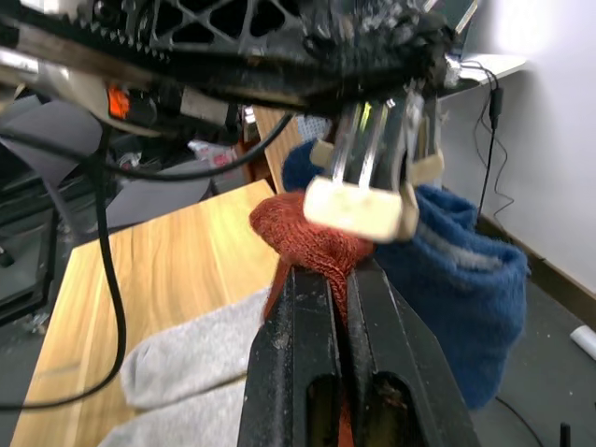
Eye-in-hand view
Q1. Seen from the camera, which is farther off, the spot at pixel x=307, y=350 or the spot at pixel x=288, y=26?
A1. The spot at pixel x=288, y=26

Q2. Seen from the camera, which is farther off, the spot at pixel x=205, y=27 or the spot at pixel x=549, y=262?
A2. The spot at pixel x=549, y=262

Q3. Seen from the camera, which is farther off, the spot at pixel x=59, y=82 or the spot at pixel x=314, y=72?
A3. The spot at pixel x=59, y=82

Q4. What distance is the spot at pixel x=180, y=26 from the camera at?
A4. Approximately 9.6 centimetres

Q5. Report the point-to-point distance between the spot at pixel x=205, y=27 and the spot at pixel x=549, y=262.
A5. Approximately 114.1 centimetres

